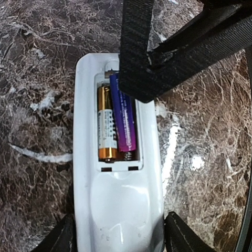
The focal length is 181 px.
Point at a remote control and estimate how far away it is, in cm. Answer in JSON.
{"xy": [118, 202], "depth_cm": 8.4}
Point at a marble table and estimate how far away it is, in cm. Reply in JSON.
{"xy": [6, 105], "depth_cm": 11.3}
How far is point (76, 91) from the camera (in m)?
0.10
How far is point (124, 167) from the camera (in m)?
0.09
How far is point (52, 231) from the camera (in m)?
0.07
